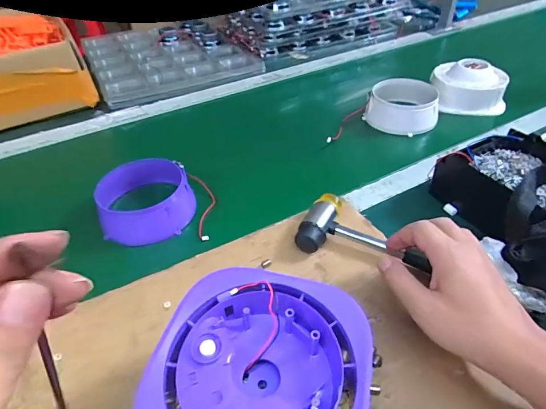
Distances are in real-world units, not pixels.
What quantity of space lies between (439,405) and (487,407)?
0.037 meters

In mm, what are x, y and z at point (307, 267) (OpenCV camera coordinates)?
(39, 71, 401)

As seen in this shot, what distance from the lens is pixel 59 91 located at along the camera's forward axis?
693 millimetres

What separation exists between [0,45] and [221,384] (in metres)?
0.799

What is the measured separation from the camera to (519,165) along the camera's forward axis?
1.389 ft

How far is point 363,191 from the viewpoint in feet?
1.654

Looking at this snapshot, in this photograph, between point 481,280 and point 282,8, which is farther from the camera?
point 282,8

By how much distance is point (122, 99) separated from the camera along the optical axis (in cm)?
73.4

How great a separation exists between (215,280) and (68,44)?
0.618 metres

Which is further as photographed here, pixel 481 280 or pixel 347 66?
pixel 347 66

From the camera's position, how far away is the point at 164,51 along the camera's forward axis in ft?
2.967

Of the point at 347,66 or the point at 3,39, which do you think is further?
the point at 347,66

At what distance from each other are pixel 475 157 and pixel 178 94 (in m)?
0.586

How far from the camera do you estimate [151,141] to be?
0.987 meters

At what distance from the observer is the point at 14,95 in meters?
0.658

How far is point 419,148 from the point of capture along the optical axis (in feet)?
2.242

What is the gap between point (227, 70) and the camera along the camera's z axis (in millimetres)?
827

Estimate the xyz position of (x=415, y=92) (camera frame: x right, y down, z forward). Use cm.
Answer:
(25.9, -20.4, 64.6)

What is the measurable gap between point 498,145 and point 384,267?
275mm

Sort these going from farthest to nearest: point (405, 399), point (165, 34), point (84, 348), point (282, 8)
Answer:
1. point (165, 34)
2. point (282, 8)
3. point (84, 348)
4. point (405, 399)

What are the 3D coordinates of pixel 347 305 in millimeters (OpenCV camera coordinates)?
(54, 73, 258)

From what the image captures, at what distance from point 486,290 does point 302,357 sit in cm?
14.8

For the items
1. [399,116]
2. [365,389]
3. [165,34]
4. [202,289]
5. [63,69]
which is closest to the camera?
[365,389]
